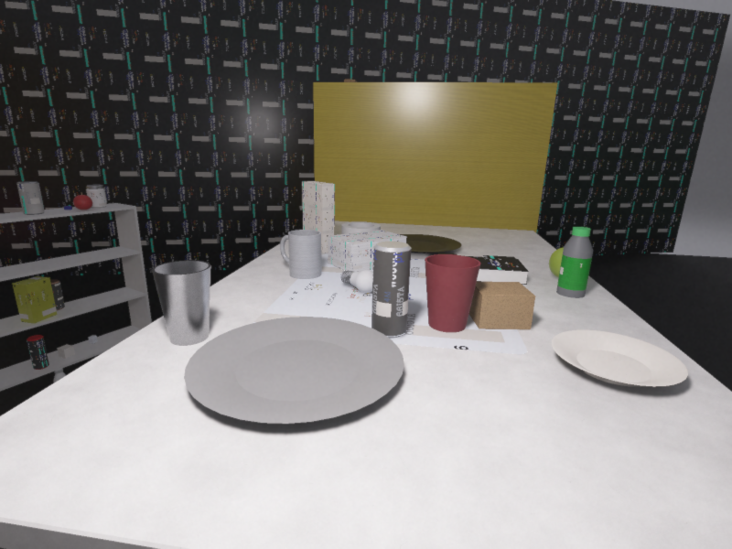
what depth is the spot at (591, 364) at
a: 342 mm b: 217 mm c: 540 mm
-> c
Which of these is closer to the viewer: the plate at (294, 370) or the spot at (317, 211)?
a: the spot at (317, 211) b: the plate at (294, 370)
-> b
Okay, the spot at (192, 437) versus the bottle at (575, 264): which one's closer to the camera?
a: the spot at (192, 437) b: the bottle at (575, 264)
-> a
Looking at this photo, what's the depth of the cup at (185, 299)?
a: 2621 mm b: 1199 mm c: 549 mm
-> c
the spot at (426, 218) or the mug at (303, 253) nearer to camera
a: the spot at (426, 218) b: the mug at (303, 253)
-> b
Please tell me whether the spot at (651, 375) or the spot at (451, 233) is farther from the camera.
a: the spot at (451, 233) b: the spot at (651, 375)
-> a
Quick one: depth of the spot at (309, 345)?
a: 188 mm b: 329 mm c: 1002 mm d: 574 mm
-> d
